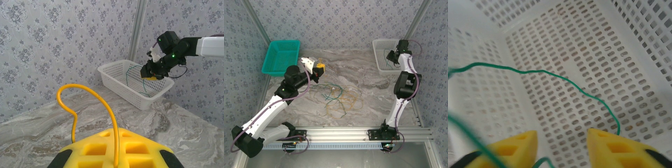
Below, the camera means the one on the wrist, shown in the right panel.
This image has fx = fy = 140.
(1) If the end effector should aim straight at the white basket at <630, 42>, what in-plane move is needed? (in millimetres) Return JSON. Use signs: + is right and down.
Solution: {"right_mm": 99, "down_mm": -43}
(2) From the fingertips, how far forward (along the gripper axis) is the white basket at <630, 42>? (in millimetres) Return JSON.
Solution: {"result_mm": 131}
